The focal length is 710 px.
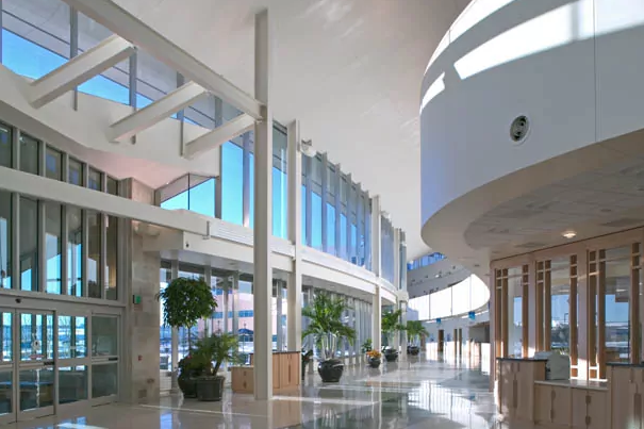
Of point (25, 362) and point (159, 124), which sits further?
point (159, 124)

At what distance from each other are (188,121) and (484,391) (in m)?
10.0

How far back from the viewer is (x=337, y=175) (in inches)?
1098

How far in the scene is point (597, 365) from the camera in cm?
1271

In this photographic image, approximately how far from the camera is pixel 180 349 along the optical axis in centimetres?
1815

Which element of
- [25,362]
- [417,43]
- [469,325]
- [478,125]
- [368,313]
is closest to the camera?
[478,125]

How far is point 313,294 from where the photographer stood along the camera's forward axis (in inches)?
1108

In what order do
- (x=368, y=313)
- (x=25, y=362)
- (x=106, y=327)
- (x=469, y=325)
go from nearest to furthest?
(x=25, y=362) < (x=106, y=327) < (x=368, y=313) < (x=469, y=325)

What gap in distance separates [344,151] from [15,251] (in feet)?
51.3

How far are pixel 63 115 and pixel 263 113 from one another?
4596 mm

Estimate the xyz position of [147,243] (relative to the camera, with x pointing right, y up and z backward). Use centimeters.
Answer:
(-385, -63, -1555)

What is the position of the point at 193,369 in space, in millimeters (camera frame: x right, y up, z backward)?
(-2883, -3479, -15778)

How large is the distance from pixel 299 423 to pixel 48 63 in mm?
7883

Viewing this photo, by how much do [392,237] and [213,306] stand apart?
23.8 metres

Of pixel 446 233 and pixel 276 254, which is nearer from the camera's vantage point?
pixel 446 233

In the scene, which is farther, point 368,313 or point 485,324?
point 485,324

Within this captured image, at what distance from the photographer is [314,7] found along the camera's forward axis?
51.9ft

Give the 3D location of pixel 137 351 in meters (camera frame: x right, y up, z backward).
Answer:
(-3.96, -2.96, -15.17)

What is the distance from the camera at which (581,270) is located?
519 inches

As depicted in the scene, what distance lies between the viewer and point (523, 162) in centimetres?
727

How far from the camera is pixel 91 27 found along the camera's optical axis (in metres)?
14.4

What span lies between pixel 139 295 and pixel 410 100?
33.3 feet

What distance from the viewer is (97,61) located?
37.3 feet
